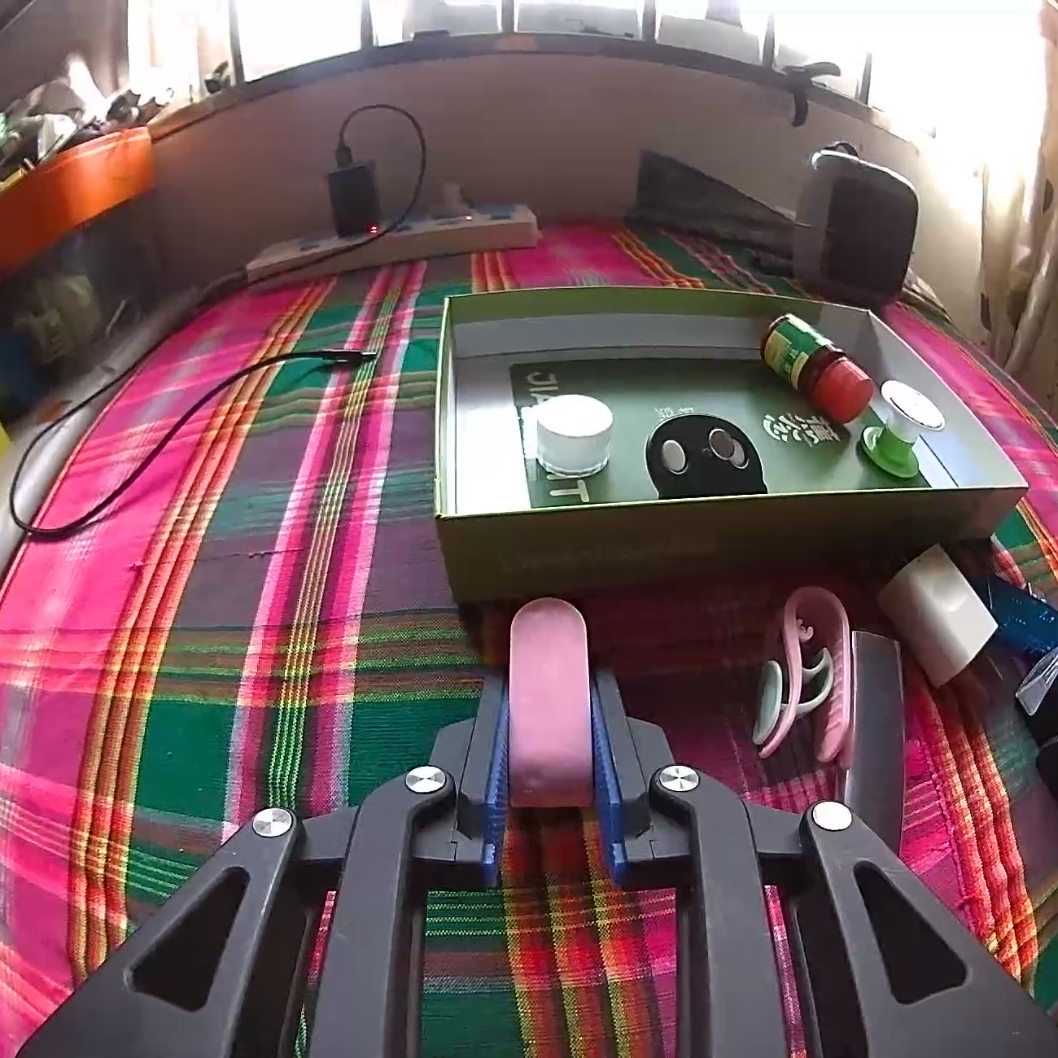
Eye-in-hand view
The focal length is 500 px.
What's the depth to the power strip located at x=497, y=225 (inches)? 14 inches
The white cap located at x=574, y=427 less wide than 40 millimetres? Yes
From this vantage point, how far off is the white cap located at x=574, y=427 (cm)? 17 centimetres
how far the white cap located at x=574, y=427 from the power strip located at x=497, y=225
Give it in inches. 12 inches
